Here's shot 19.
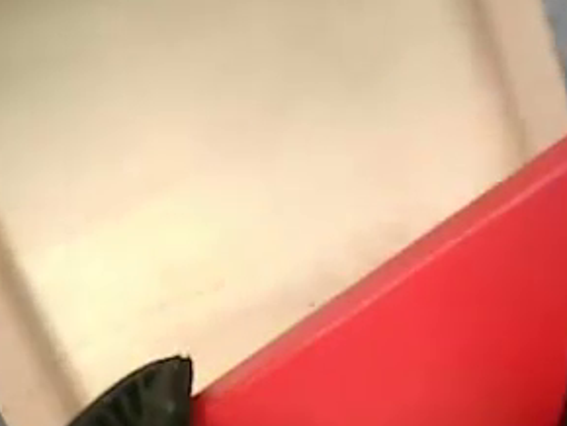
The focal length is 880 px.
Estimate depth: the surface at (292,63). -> 171 mm
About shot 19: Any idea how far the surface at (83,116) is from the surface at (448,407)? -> 91 mm
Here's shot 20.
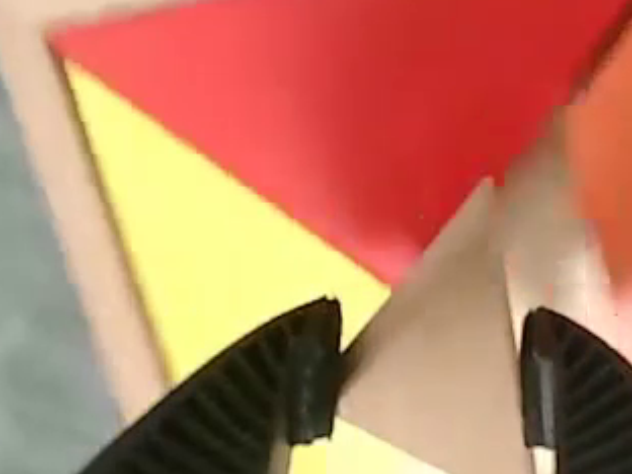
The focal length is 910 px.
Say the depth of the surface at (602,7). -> 114 mm
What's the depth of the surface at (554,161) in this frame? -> 129 mm
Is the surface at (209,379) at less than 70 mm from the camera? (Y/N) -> N
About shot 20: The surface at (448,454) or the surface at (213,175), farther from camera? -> the surface at (213,175)
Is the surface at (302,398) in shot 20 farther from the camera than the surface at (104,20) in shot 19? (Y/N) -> N
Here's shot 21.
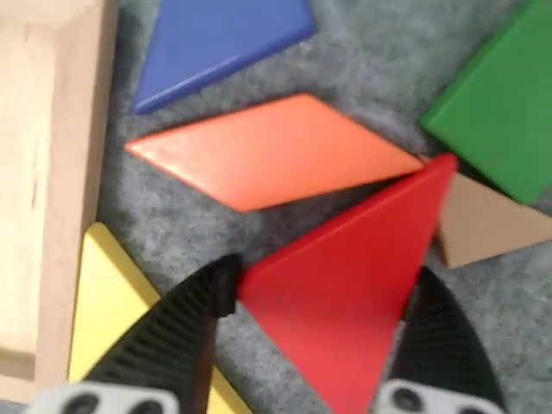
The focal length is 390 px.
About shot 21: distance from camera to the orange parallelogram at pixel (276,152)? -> 98 mm
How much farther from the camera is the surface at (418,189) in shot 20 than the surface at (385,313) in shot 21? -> 23 mm
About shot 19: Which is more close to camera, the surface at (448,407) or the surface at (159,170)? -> the surface at (448,407)
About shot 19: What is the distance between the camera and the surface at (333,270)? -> 178 mm
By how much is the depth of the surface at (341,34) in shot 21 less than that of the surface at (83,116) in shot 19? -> 72 mm
